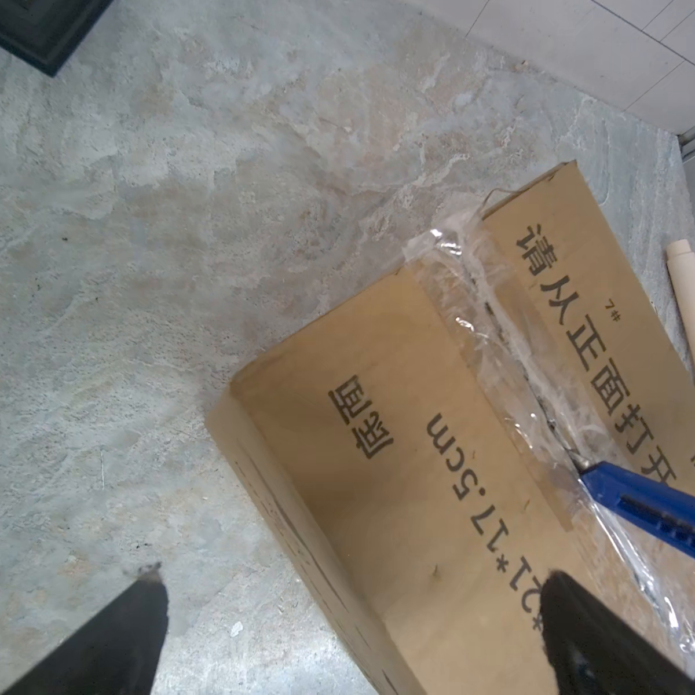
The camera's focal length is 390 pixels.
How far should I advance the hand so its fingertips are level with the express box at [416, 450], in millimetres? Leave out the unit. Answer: 51
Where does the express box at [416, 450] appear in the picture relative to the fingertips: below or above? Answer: above
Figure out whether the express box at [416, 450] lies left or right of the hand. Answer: right
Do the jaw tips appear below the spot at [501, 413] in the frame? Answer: yes
